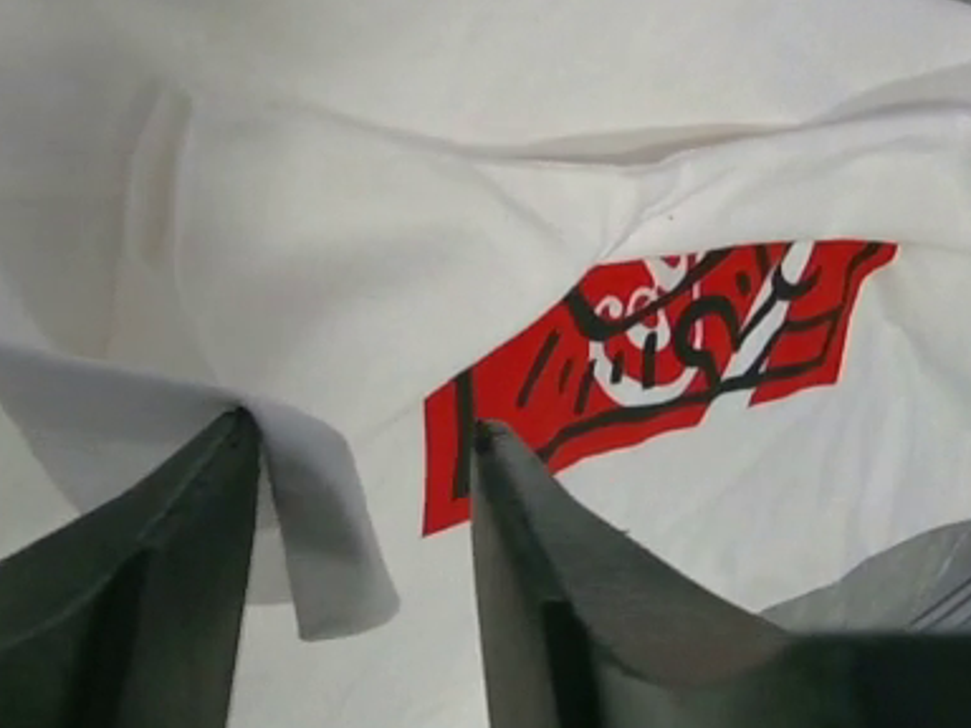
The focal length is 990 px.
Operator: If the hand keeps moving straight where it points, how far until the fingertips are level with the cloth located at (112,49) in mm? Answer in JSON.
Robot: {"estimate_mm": 89}
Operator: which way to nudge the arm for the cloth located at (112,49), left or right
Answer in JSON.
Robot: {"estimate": "left"}
